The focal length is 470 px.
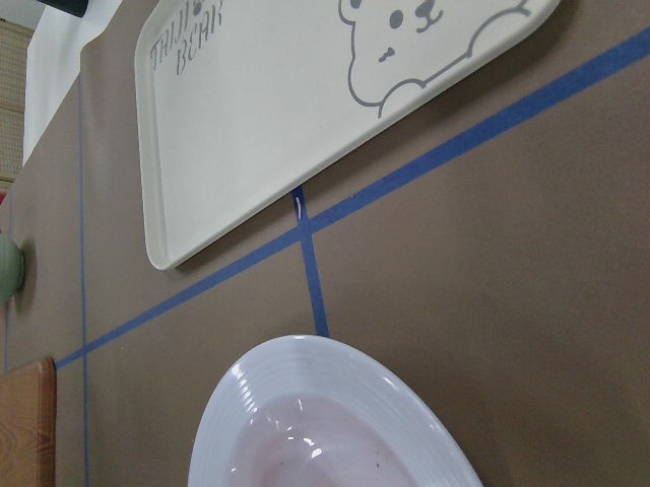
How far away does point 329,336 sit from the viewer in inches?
10.76

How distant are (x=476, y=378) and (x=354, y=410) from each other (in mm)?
56

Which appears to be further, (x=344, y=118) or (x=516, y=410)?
(x=344, y=118)

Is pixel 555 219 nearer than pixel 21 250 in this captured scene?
Yes

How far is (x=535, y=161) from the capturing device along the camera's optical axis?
19.7cm

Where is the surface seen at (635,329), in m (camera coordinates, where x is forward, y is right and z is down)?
(0.166, 0.110, 0.031)

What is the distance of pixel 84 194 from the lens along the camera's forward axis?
0.605 meters

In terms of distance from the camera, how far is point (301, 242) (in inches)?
11.71

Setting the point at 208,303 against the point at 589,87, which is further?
the point at 208,303

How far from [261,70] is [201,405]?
0.847 feet

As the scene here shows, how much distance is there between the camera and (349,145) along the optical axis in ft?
0.849

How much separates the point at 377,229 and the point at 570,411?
123 mm

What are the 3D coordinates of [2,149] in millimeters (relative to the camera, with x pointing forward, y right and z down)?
(1861, -1288, -368)

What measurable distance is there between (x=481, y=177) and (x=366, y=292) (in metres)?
0.087

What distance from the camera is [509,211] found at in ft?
0.667

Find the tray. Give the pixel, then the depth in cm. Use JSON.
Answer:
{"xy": [305, 122], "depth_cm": 30.3}

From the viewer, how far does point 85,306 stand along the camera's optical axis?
1.869 feet

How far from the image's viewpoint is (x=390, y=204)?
24.9cm
